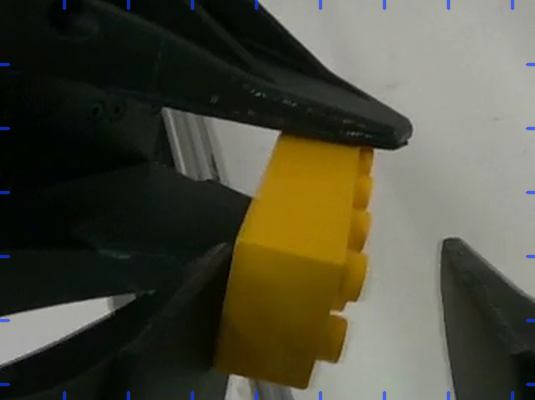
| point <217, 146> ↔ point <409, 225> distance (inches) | 7.9 |
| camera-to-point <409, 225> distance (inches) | 16.2 |
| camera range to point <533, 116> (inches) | 14.5 |
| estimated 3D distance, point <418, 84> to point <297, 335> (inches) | 13.3 |
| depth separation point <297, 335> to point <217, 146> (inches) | 16.8 |
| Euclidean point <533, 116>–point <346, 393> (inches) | 8.5 |
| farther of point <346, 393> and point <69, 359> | point <346, 393> |
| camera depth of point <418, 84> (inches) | 16.8 |
